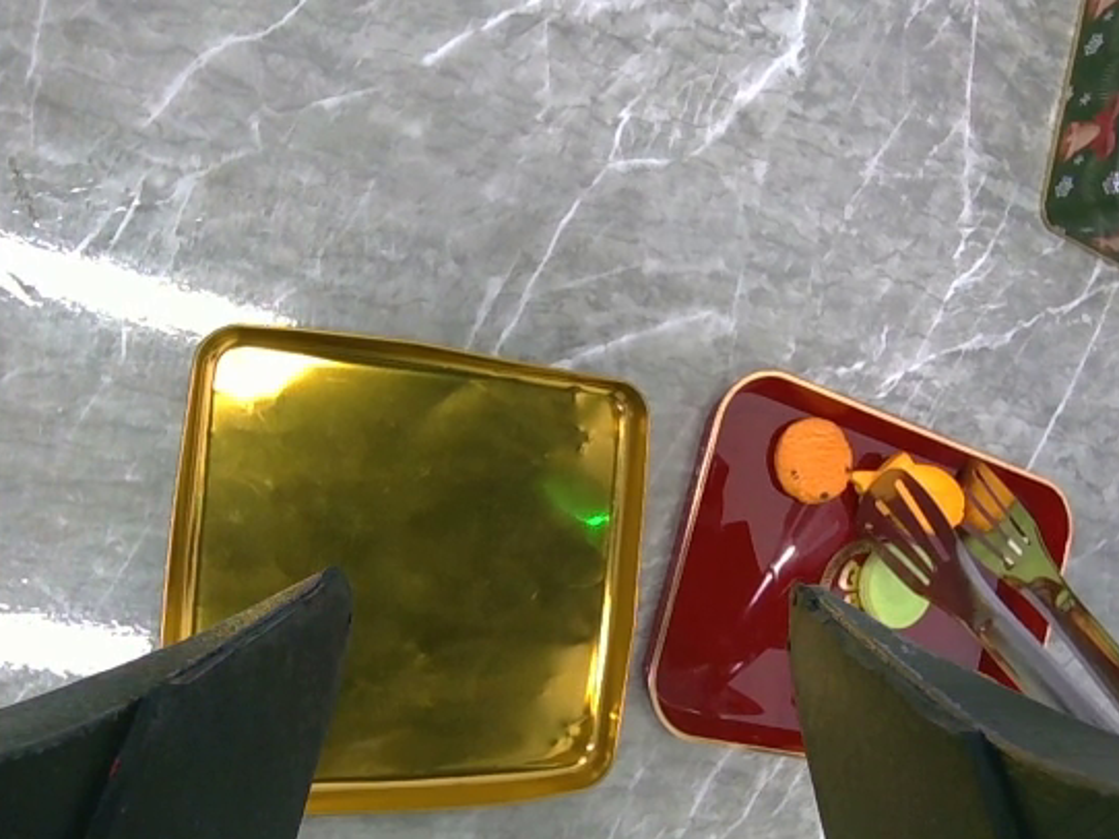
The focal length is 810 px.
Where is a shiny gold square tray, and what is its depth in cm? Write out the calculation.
Position in the image: (469, 484)
Edges: (170, 555), (634, 607)
Apparent size = √((634 − 170)² + (607 − 555)²) = 467 px
True size ≈ 18.2 cm
Distance = focal length × true size ÷ apparent size = 810 × 18.2 ÷ 467 = 31.6 cm
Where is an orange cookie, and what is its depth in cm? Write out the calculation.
Position in the image: (814, 455)
Edges: (813, 418), (813, 503)
Apparent size = 503 − 418 = 85 px
True size ≈ 4.0 cm
Distance = focal length × true size ÷ apparent size = 810 × 4.0 ÷ 85 = 38.1 cm
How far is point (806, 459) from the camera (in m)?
0.38
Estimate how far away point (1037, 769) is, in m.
0.07
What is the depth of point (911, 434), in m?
0.40
